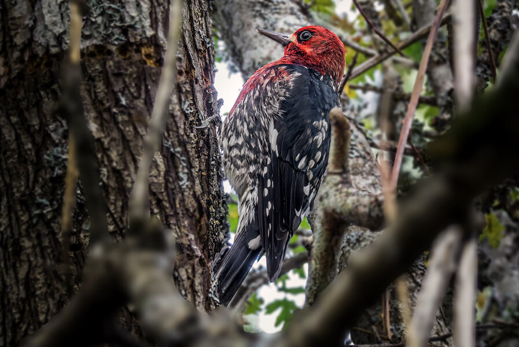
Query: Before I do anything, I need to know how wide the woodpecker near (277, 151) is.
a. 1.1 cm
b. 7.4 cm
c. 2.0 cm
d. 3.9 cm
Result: b
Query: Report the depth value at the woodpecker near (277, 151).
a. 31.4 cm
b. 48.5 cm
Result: b
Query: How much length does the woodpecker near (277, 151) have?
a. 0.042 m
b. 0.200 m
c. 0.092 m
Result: b
